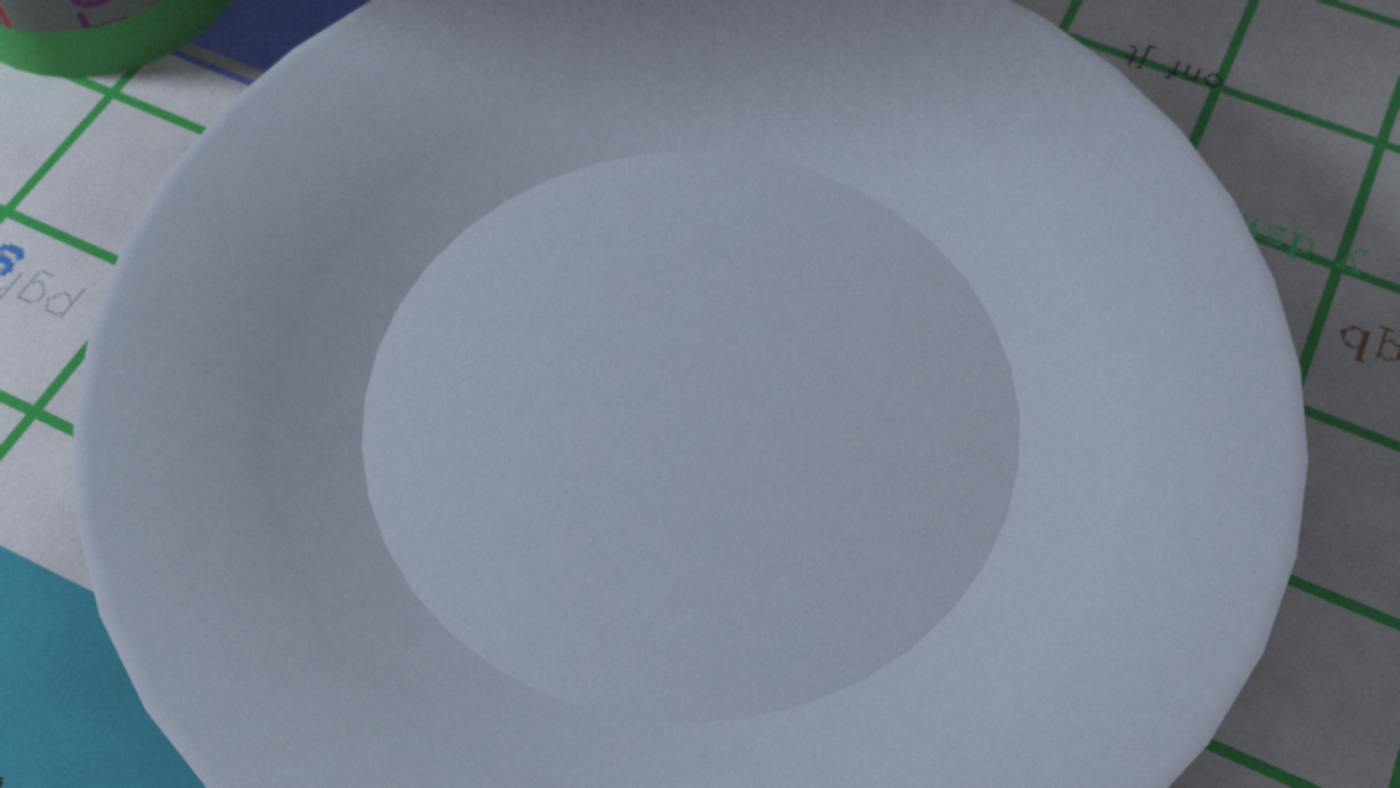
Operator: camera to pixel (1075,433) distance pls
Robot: Roughly 0.305 m.
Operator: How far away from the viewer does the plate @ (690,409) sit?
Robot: Roughly 0.312 m.
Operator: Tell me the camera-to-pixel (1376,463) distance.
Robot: Roughly 0.310 m.
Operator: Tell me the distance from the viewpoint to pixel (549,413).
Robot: Roughly 0.311 m.
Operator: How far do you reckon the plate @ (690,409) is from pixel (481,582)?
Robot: Roughly 0.054 m.
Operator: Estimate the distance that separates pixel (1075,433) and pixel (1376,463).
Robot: Roughly 0.061 m.
